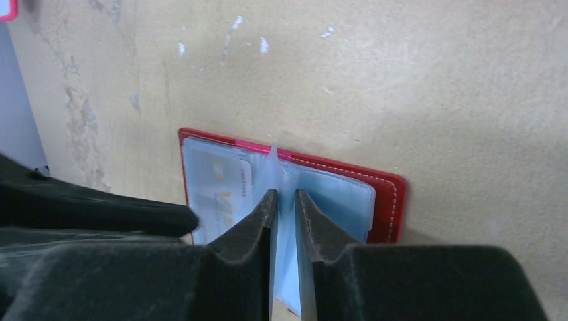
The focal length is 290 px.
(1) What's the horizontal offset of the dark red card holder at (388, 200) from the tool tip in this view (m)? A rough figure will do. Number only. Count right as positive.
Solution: 0.04
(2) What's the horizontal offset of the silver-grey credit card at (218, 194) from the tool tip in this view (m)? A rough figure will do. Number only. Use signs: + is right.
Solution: -0.05
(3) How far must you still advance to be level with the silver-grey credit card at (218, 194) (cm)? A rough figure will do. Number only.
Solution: 2
